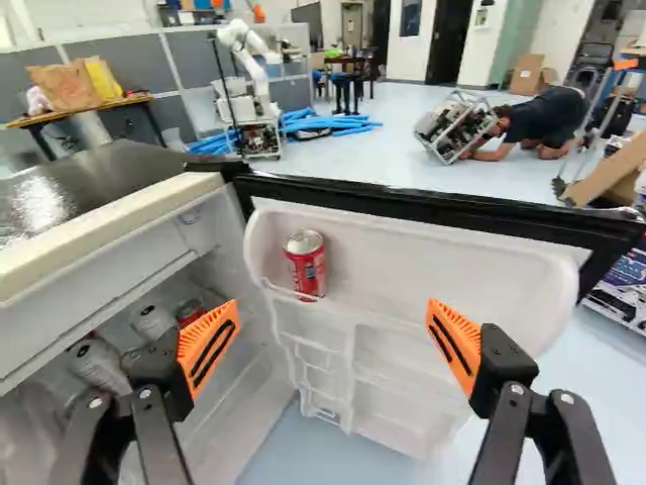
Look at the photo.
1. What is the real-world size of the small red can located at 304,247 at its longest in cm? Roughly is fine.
9
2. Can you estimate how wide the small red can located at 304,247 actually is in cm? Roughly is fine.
5
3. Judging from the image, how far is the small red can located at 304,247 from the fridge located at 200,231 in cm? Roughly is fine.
24
